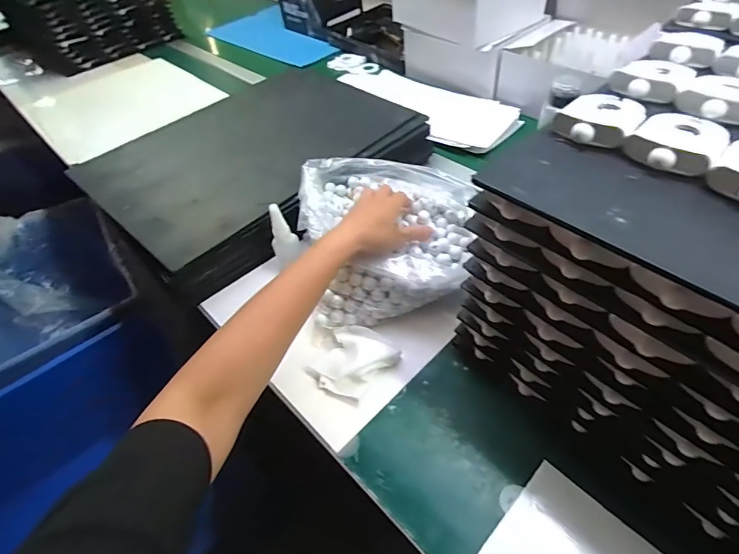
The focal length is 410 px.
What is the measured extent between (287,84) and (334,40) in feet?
1.037

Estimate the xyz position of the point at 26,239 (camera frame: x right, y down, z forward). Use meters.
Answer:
(-0.984, -0.108, 1.224)

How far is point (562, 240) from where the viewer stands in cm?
28.5

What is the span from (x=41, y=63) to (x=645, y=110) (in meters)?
1.680

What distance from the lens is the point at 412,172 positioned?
1.774 feet

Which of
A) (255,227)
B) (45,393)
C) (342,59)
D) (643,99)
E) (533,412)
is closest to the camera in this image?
(643,99)

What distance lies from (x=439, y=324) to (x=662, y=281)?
29.2 cm

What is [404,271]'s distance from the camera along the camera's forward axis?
0.471 meters

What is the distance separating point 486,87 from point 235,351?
29.79 inches

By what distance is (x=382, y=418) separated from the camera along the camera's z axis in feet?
1.452

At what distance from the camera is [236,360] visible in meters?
0.356

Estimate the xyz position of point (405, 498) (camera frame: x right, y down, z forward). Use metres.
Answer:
(0.035, 0.208, 0.387)

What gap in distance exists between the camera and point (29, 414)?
0.837 metres

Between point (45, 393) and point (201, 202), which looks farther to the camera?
point (45, 393)

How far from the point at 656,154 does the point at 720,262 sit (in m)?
0.092

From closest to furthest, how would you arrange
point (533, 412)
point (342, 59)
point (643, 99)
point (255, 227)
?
point (643, 99)
point (533, 412)
point (255, 227)
point (342, 59)

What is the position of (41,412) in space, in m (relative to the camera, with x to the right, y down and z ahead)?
(-0.656, 0.273, 0.852)

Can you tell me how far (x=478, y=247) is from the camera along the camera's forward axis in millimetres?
374

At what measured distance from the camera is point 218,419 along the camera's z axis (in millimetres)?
338

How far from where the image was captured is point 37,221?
48.71 inches

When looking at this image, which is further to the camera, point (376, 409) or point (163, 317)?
point (163, 317)

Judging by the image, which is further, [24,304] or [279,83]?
[24,304]

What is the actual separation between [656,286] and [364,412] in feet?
1.017
